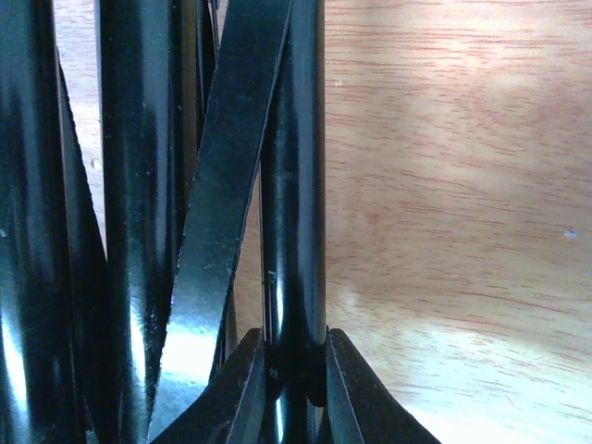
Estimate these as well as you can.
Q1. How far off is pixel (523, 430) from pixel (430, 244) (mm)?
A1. 51 mm

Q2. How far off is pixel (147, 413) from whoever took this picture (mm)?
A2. 83 mm

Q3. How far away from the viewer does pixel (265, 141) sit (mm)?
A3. 76 mm

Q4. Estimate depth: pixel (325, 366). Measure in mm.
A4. 85 mm

